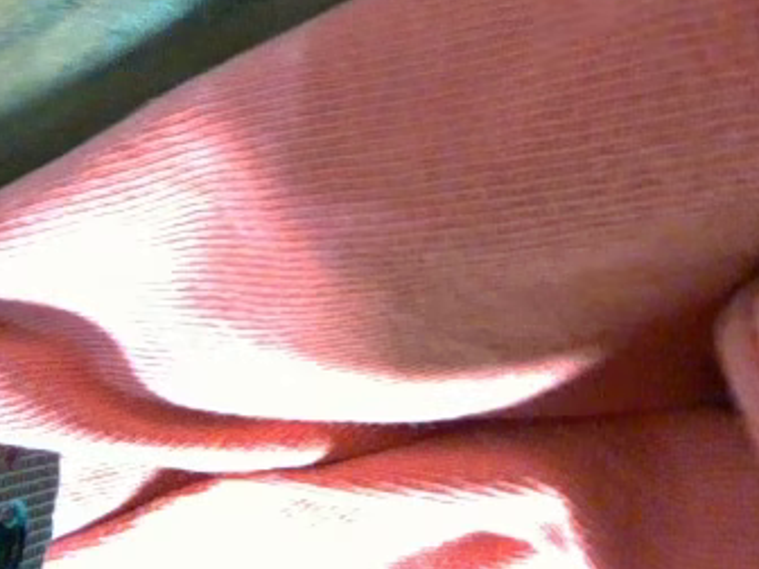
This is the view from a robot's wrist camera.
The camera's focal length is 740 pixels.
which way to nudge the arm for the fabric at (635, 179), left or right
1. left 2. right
2
